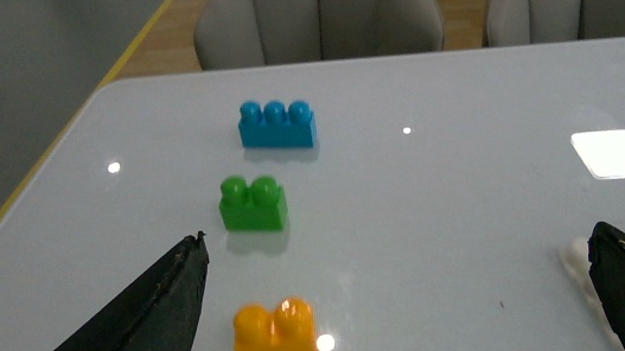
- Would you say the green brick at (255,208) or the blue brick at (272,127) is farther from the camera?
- the blue brick
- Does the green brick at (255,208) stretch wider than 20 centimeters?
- no
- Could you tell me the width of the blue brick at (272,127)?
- 6.0 centimeters
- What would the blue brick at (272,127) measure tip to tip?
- 9.7 centimeters
